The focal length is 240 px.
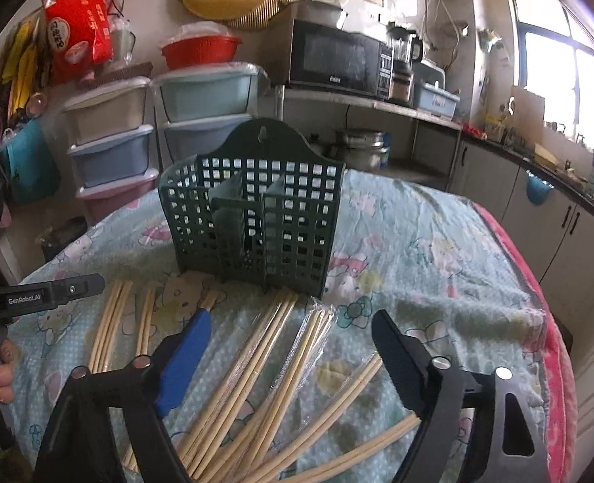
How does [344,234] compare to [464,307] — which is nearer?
[464,307]

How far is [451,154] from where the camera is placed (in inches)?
49.03

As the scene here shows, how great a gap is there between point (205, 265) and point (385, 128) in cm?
149.4

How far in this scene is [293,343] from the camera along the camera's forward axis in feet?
0.643

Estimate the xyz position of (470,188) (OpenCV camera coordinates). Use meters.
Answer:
(1.063, -0.334, 1.194)

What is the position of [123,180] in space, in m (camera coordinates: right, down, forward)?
(-0.589, -0.216, 0.660)

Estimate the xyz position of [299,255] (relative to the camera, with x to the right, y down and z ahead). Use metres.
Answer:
(0.003, 0.013, 0.221)

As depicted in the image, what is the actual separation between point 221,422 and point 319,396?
75 mm

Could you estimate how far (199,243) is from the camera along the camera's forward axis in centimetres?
24.2

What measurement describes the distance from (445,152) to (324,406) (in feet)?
5.341

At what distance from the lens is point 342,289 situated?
0.818ft

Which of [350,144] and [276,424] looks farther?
[350,144]

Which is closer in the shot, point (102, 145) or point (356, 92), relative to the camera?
point (102, 145)

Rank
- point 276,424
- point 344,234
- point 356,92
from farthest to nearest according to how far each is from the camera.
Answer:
point 356,92 > point 344,234 > point 276,424

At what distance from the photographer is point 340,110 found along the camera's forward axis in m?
1.181

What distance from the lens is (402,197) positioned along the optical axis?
49.2 centimetres

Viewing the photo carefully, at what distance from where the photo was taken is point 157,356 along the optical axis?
0.221 ft

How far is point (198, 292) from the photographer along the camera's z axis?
23.8cm

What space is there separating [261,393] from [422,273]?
0.238 meters

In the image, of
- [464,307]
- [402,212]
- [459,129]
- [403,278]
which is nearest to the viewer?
[464,307]

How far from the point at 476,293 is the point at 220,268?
0.320 metres

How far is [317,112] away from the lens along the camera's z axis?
1140 millimetres

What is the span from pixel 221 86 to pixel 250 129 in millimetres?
567
